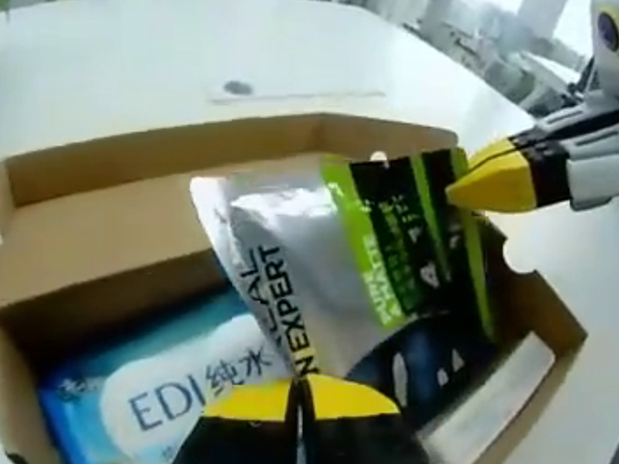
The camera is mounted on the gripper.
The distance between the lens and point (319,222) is 0.145 meters.
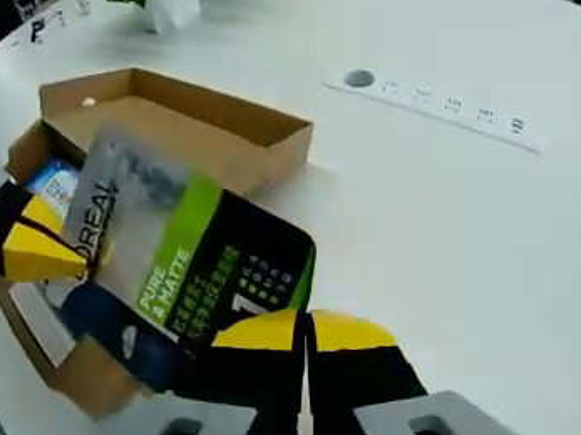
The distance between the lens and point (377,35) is 0.491 meters.
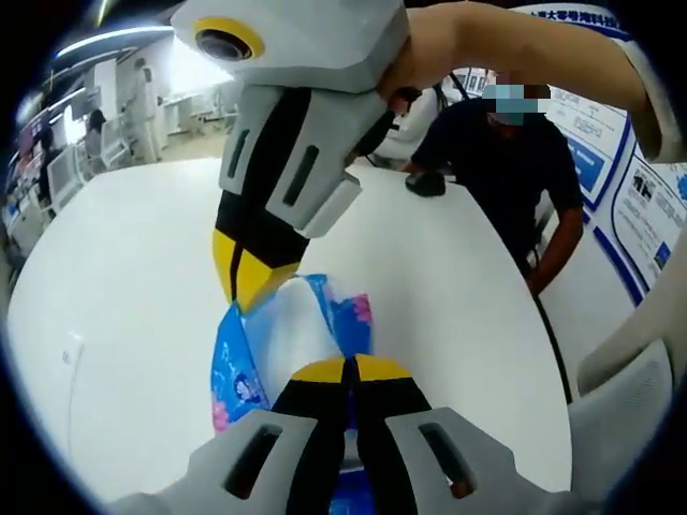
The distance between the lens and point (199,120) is 2.804 meters.
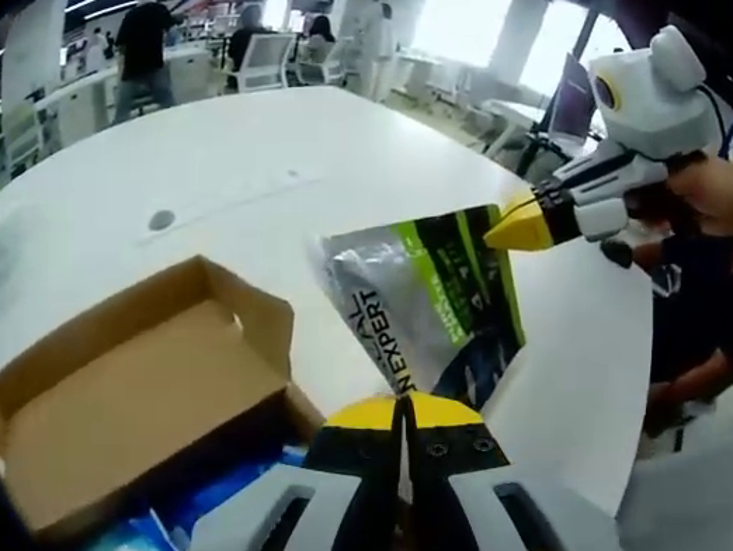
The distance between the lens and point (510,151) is 1.888 meters.
